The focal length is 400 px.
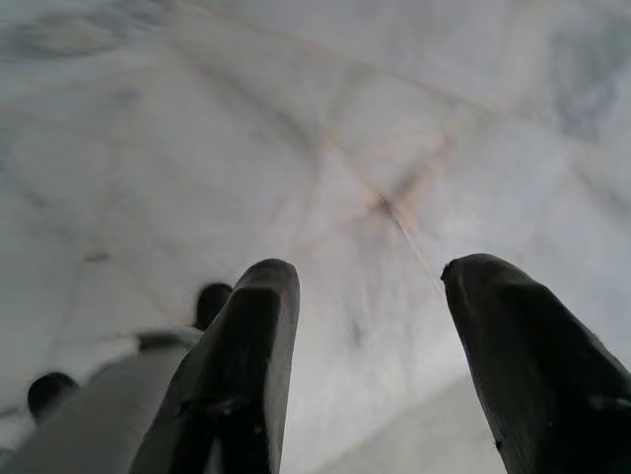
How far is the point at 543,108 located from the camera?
751 millimetres

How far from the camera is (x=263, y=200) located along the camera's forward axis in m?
0.650

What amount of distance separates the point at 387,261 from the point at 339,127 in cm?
24.0

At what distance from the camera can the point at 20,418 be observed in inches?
23.46

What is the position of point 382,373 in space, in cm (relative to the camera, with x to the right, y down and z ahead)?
(11.1, 23.6, 65.1)

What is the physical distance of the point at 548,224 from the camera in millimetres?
706

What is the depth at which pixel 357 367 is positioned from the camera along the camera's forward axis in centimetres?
64.7

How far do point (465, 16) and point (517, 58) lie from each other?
132mm

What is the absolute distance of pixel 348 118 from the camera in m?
0.675

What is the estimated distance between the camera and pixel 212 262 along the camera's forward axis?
2.081ft

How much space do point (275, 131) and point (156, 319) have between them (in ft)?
1.175

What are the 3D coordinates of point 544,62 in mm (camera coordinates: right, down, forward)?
(461, -337, 787)

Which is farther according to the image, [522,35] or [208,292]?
[522,35]

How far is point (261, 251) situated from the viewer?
0.643 meters

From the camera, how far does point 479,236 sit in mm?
685

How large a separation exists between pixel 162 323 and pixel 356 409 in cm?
34.2

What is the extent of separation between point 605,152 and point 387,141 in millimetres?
440

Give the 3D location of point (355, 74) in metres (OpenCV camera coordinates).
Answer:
(0.070, -0.272, 0.688)

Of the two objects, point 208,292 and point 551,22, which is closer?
point 208,292

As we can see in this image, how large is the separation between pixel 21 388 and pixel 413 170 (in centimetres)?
71.2
